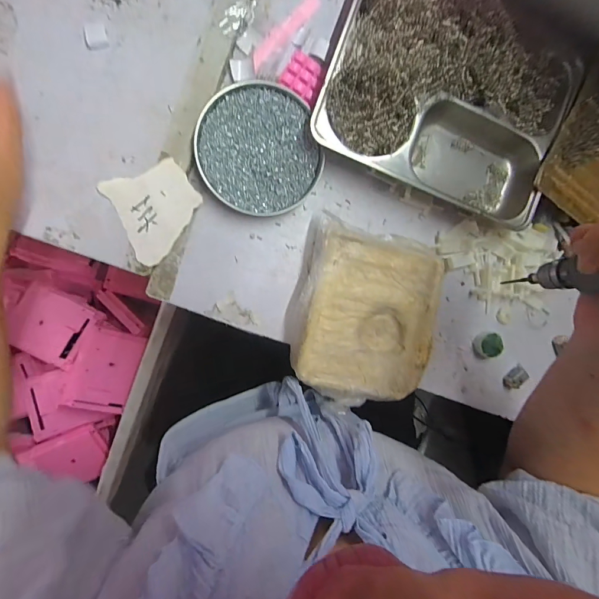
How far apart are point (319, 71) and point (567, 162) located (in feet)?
1.022

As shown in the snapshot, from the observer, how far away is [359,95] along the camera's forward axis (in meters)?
0.368

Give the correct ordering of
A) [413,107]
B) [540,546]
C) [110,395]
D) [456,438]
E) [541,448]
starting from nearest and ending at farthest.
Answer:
[540,546] → [541,448] → [413,107] → [110,395] → [456,438]

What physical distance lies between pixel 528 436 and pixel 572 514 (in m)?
0.073

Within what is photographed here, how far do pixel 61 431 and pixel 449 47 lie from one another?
3.012 ft

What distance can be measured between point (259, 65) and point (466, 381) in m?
0.462

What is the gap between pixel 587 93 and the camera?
0.417 m

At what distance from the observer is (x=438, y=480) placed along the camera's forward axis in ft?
1.089

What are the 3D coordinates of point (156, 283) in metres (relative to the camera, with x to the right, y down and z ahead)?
(-0.161, -0.018, 0.398)

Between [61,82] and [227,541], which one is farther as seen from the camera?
[61,82]

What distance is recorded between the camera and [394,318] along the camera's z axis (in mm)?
430

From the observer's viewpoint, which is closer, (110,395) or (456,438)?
(110,395)

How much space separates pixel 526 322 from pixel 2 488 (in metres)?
0.577

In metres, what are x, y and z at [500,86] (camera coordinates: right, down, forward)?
(0.221, -0.234, 0.388)

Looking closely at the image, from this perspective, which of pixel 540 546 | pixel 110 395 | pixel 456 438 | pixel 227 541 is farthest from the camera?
pixel 456 438

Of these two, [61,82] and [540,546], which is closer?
[540,546]

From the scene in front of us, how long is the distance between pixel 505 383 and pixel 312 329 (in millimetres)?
283

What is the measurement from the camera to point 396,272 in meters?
0.414

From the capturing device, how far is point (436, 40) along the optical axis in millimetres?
359

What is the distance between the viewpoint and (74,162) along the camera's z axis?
0.366 m

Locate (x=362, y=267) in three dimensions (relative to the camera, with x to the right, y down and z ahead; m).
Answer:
(0.073, -0.037, 0.408)

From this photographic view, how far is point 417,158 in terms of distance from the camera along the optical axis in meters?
0.425

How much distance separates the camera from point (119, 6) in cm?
36.2
